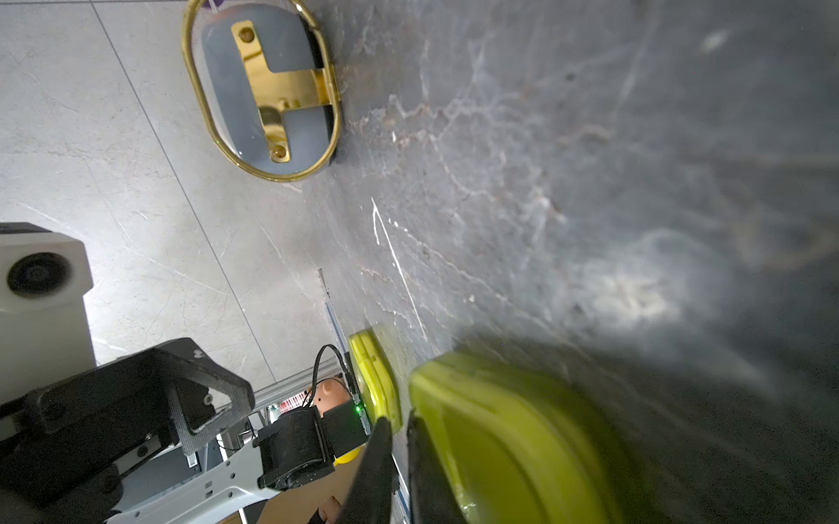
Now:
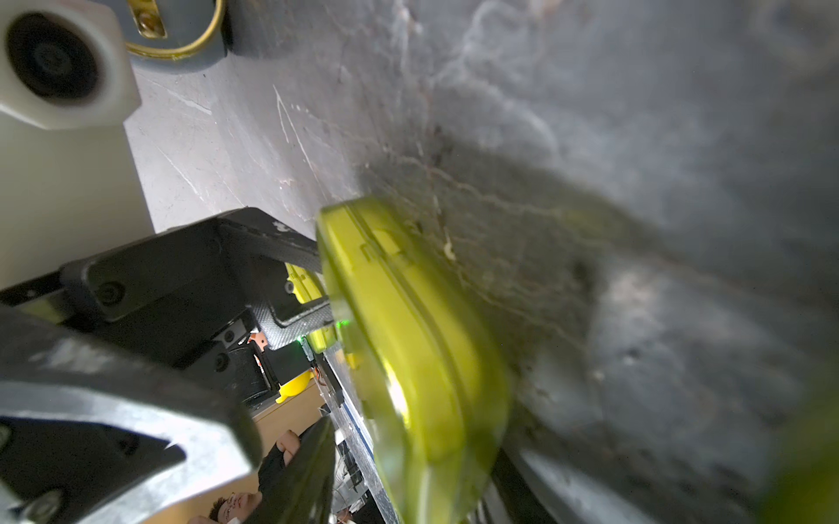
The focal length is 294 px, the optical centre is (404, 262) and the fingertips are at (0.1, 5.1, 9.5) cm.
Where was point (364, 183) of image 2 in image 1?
[465, 312]
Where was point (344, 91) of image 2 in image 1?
[455, 233]
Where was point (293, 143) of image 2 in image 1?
[384, 247]
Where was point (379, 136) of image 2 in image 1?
[492, 283]
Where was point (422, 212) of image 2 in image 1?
[543, 371]
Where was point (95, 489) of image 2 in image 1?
out of view
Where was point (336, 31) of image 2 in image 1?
[453, 186]
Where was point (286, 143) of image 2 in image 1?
[376, 244]
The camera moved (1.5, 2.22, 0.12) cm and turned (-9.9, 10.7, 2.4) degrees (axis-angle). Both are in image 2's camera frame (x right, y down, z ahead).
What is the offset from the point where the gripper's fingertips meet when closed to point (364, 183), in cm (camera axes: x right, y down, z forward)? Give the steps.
Same point in image 1: (465, 312)
Lens distortion: small, but non-square pixels can throw off triangulation
Depth by eye ≈ 9.6 cm
Right of the camera ≈ -1.3 cm
Down from the camera ≈ -2.4 cm
Offset = (right, down, depth) − fingertips = (-1.3, -2.4, 9.6) − (0.1, 5.1, 9.5) = (-1.4, -7.5, 0.1) cm
Would the fingertips close on that exact spot? no
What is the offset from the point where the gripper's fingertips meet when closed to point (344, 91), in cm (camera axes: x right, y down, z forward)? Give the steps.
Same point in image 1: (455, 233)
Lens distortion: small, but non-square pixels can throw off triangulation
Depth by eye ≈ 8.4 cm
Right of the camera ≈ -1.7 cm
Down from the camera ≈ -4.5 cm
Offset = (right, down, depth) − fingertips = (-1.7, -4.5, 8.4) − (0.1, 5.1, 9.5) = (-1.8, -9.6, -1.1) cm
Would the fingertips close on that exact spot? no
